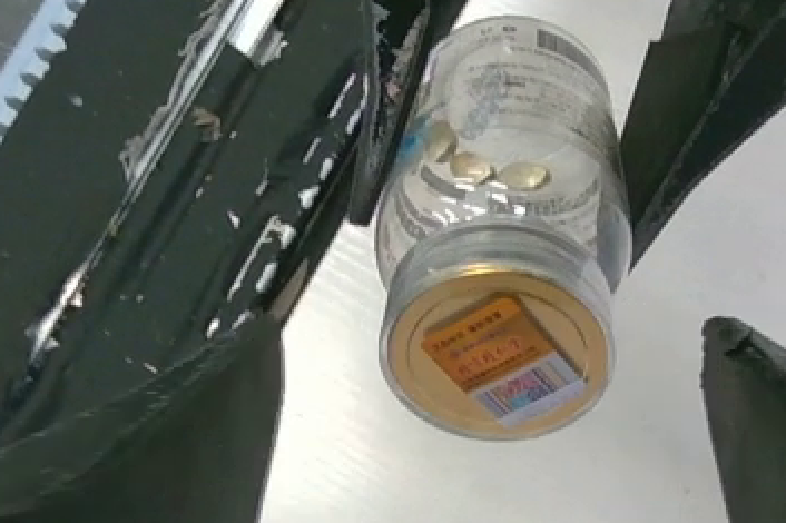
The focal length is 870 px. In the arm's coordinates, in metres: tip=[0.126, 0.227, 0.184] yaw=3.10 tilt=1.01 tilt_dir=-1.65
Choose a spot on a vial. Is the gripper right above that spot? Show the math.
Vial: pixel (499, 223)
Going straight down, the gripper lands at: (492, 334)
Gap right in the image ≈ 0.000 m
Gap up in the image ≈ 0.018 m
Image right, in the arm's axes = (cos(yaw), sin(yaw)) = (cos(3.10), sin(3.10)) = (-0.999, 0.042)
Image up, in the arm's axes = (-sin(yaw), cos(yaw)) = (-0.042, -0.999)
Move = gap right × image right + gap up × image up = 0.000 × (-0.999, 0.042) + 0.018 × (-0.042, -0.999) = (-0.001, -0.018) m
Target = tip + move = (0.126, 0.227) + (-0.001, -0.018) = (0.125, 0.209) m
Distance to move = √((-0.001)² + (-0.018)²) = 0.018 m
Lined up (within 0.02 m)? 0.018 < 0.02, so yes
